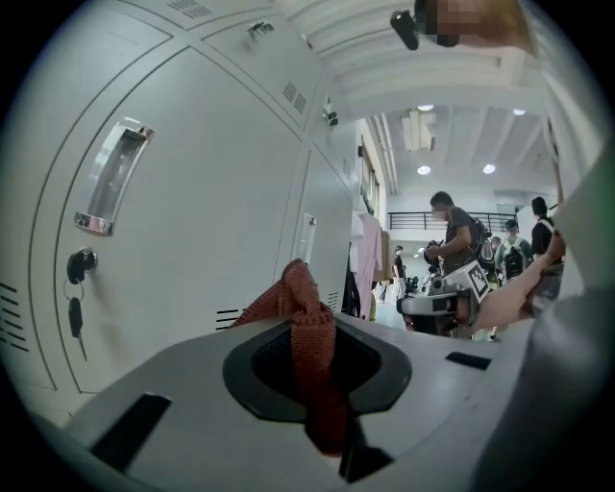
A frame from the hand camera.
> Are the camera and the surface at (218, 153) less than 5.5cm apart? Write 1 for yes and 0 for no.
0
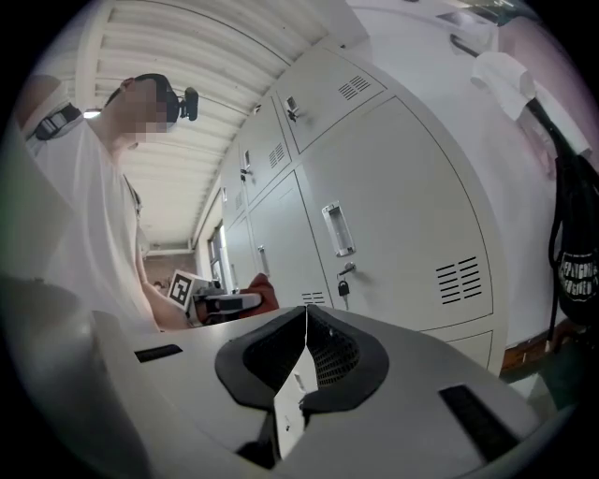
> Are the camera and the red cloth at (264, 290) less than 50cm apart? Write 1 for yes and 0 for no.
1
